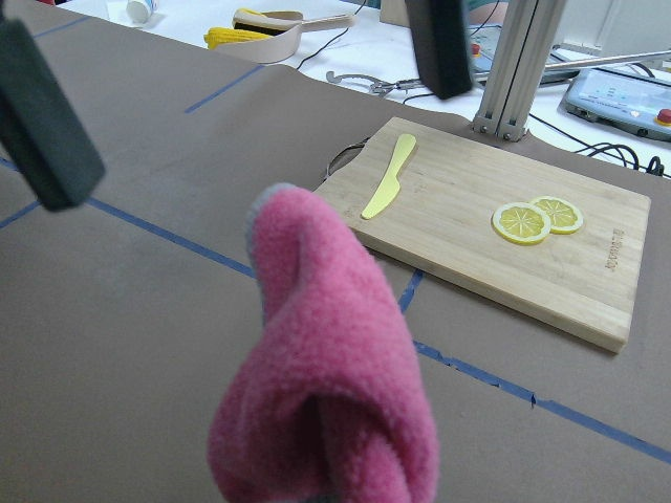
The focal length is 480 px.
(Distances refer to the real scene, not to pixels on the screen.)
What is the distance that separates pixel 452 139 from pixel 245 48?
60.2 cm

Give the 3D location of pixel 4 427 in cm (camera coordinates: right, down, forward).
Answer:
(-23.6, 12.6, 34.3)

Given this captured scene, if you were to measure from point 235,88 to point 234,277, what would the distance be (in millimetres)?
391

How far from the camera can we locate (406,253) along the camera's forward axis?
47.3 centimetres

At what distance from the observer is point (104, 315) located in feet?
1.372

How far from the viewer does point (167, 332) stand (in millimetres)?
408

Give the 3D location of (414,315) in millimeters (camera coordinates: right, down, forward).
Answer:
(70, 59, 433)

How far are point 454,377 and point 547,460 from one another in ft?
0.280

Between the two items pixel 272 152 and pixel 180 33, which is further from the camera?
pixel 180 33

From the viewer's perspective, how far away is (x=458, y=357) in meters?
0.403

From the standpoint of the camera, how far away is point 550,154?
0.636 m

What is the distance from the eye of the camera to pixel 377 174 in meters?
0.562

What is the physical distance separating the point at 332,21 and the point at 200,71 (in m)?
0.483

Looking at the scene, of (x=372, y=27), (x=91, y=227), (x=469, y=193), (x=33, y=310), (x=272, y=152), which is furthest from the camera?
(x=372, y=27)

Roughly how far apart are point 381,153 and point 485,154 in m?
0.132

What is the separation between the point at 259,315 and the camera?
425 mm

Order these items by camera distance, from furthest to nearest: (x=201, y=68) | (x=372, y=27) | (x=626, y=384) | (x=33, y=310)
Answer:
1. (x=372, y=27)
2. (x=201, y=68)
3. (x=33, y=310)
4. (x=626, y=384)

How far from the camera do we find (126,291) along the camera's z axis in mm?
439

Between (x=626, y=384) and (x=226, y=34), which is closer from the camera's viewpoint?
(x=626, y=384)

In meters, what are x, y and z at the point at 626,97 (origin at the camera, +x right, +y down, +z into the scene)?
(0.583, -0.306, 0.974)

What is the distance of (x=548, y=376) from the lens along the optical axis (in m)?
0.393

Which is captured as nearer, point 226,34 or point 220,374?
point 220,374

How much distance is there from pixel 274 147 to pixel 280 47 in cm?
55.1
